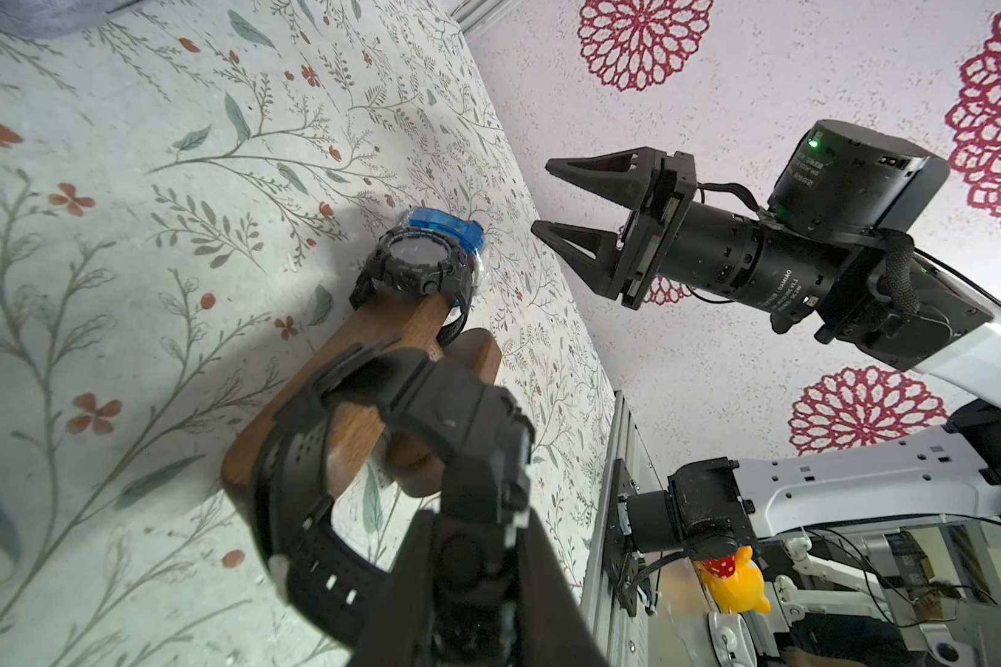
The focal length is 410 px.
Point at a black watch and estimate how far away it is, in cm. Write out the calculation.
Position in the image: (417, 260)
Edges: (368, 257), (470, 301)
Apparent size = sqrt((470 - 368)^2 + (301 - 257)^2) = 111 px
True size: about 6.2 cm
Distance from the camera = focal length * true size / apparent size = 410 * 6.2 / 111 = 22.9 cm
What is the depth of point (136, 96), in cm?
17.5
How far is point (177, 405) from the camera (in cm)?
15.0
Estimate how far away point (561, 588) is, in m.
0.067
